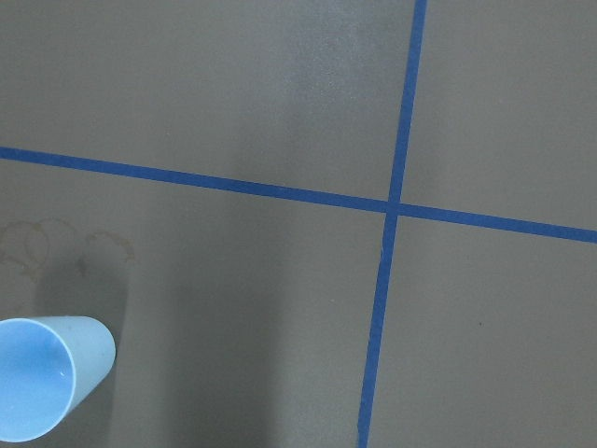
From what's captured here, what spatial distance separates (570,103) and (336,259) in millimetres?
237

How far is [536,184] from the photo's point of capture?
358 mm

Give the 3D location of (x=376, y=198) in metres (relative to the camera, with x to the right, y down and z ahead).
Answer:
(0.065, -0.020, 0.359)

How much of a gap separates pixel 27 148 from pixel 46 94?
0.05 m

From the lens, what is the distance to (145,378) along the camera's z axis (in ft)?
1.16

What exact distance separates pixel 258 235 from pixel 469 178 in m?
0.18

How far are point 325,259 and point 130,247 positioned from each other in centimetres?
16.3

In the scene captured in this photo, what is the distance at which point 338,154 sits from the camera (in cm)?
36.2

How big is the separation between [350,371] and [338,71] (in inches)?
9.88

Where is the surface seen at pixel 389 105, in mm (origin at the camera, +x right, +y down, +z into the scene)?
(77, -98, 363)

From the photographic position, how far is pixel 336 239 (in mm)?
358

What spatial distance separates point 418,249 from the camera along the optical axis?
35.7 centimetres

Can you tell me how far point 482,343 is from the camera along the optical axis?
0.35 meters

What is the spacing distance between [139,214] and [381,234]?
0.20m

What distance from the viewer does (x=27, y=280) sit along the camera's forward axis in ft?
1.18

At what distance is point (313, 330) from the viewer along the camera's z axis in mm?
354

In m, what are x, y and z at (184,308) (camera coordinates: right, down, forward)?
(-0.095, 0.071, 0.356)

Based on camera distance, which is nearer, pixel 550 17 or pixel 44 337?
pixel 44 337

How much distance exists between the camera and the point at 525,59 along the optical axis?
36.4cm
